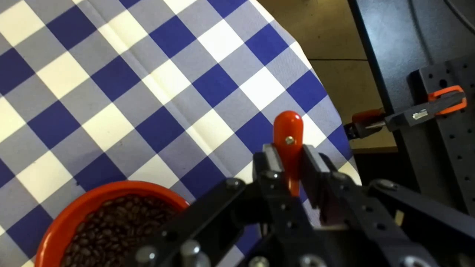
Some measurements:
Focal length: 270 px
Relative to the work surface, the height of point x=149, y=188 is 5.0 cm.
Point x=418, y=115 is 7.2 cm above the work surface.
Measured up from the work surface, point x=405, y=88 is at 3.5 cm.
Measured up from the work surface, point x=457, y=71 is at 4.6 cm.
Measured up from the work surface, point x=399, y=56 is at 3.6 cm.
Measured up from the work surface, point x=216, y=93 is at 0.0 cm.
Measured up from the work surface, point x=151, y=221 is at 2.1 cm.
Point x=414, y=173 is 3.4 cm above the work surface.
